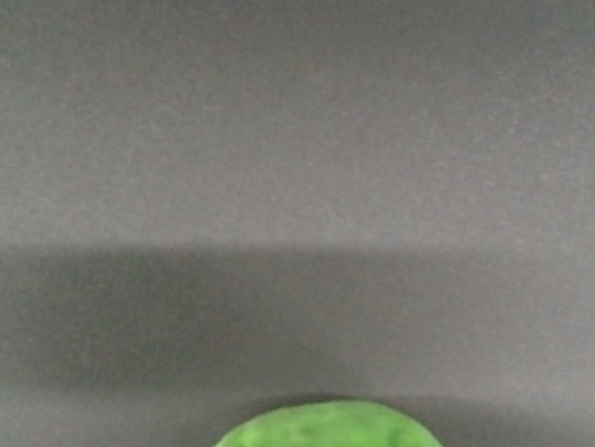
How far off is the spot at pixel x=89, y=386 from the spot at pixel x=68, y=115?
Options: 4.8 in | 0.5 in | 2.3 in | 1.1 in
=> 2.3 in
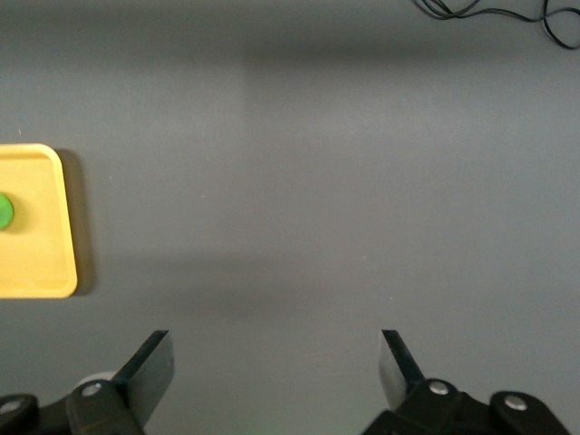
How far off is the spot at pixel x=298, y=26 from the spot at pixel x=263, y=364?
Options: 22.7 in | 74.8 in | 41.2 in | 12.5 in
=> 22.7 in
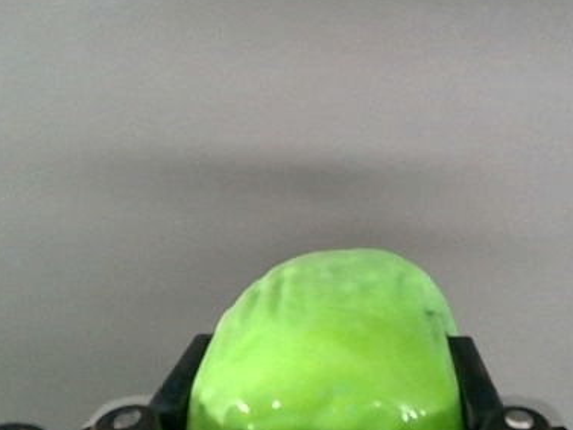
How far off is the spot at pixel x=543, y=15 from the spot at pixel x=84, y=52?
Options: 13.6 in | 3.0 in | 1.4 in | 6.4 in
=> 13.6 in
